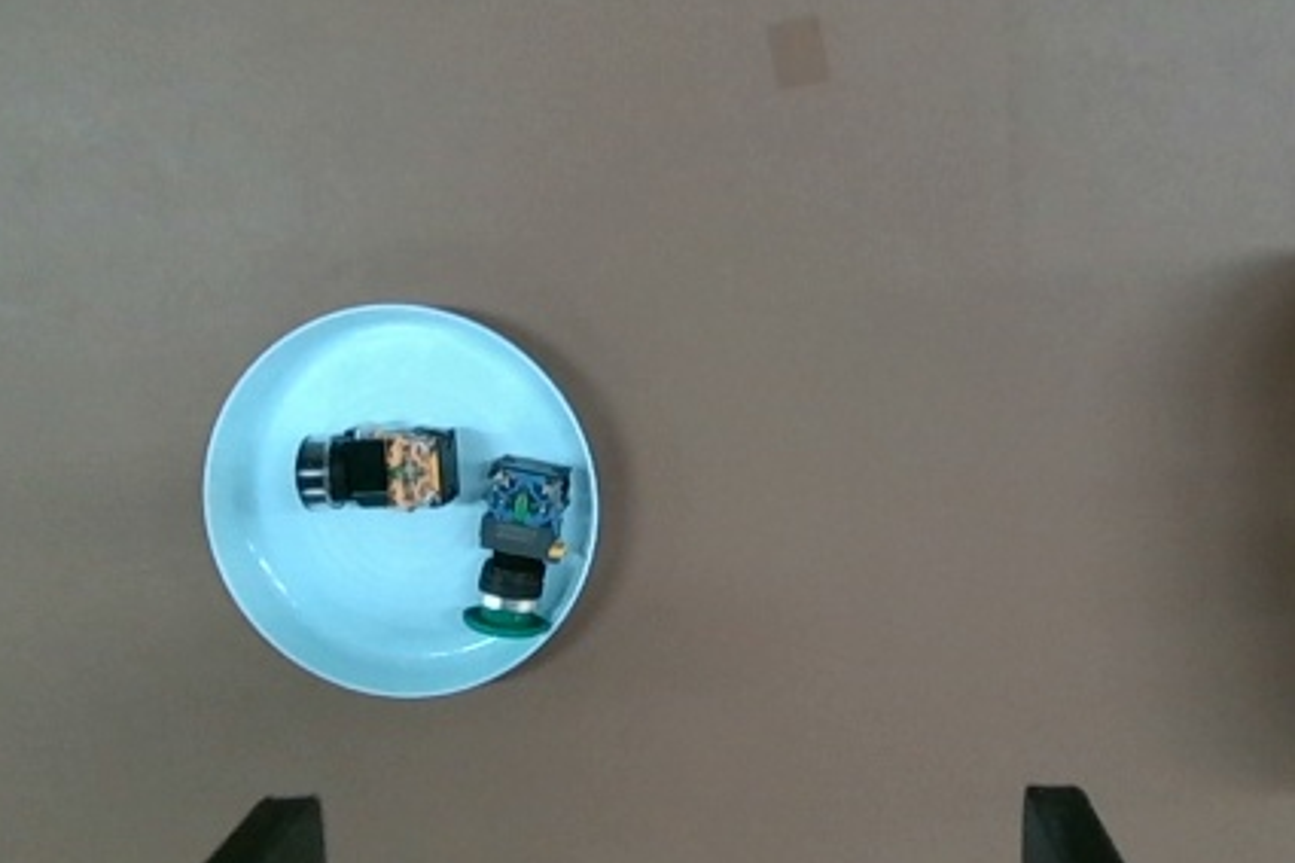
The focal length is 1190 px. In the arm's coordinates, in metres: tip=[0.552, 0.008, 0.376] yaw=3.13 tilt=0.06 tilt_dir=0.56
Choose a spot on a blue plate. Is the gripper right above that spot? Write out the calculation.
Blue plate: at (351, 590)
Where the gripper would land: (777, 401)
Gap right in the image ≈ -0.205 m
Gap up in the image ≈ -0.090 m
Image right, in the arm's axes = (cos(yaw), sin(yaw)) = (cos(3.13), sin(3.13)) = (-1.000, 0.012)
Image up, in the arm's axes = (-sin(yaw), cos(yaw)) = (-0.012, -1.000)
Move = gap right × image right + gap up × image up = -0.205 × (-1.000, 0.012) + (-0.090) × (-0.012, -1.000) = (0.206, 0.088) m
New position = tip + move = (0.552, 0.008) + (0.206, 0.088) = (0.758, 0.096) m
Distance to move = √(0.206² + 0.088²) = 0.224 m
Lined up (within 0.02 m)? 0.224 ≥ 0.02, so no
